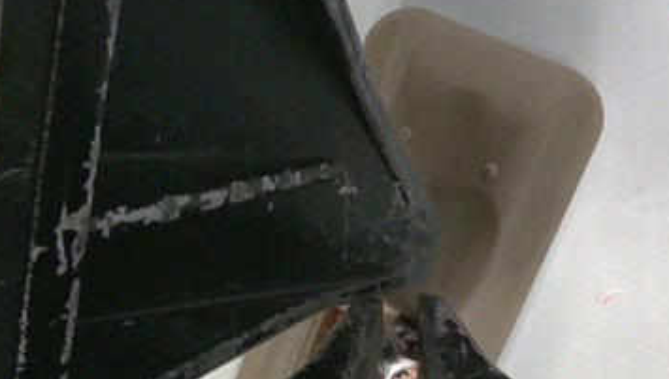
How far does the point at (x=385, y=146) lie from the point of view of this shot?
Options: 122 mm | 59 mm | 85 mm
122 mm
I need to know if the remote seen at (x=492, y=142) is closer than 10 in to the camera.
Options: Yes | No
Yes
